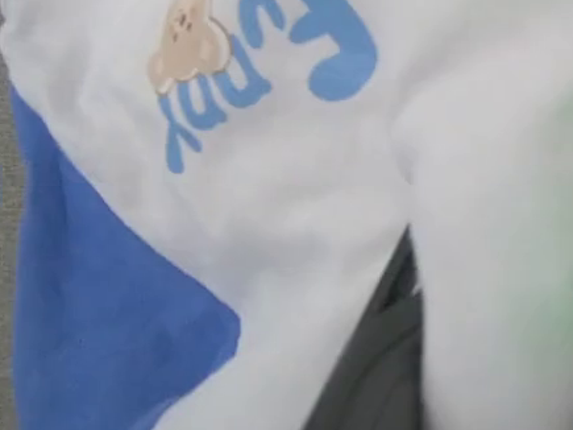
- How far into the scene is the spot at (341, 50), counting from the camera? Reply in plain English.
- Roughly 10.5 centimetres.
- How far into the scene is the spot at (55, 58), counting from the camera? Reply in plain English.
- Roughly 17.5 centimetres.
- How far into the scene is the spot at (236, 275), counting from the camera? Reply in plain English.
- Roughly 13.5 centimetres.
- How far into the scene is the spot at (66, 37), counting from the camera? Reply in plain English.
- Roughly 17.3 centimetres.
